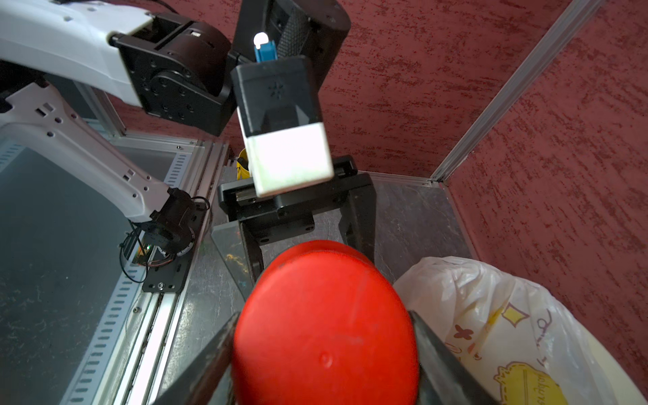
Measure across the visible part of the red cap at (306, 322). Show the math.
Physical size: about 5.9 cm
Edge pixels: (238, 322), (411, 322)
Size in the image = 411 - 238 = 173 px
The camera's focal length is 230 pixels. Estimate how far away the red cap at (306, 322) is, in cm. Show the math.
Depth = focal length * physical size / size in the image = 230 * 5.9 / 173 = 7.8 cm
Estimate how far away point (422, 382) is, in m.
0.083
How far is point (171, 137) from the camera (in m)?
0.669
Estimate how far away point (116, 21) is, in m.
0.172
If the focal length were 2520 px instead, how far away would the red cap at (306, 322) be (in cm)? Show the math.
Depth = focal length * physical size / size in the image = 2520 * 5.9 / 173 = 85.9 cm
